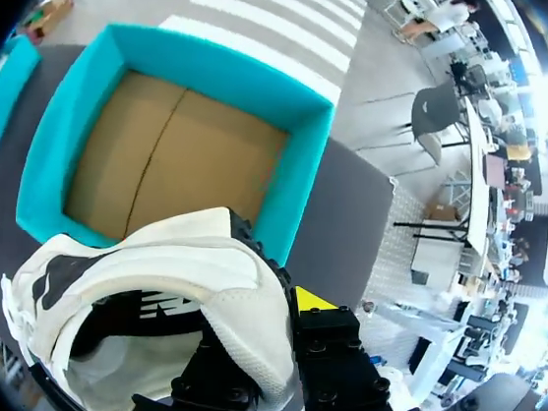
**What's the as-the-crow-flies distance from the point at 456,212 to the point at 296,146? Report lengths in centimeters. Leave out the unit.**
204.2

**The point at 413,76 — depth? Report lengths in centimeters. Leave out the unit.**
181.3

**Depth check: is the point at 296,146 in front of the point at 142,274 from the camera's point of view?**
No.

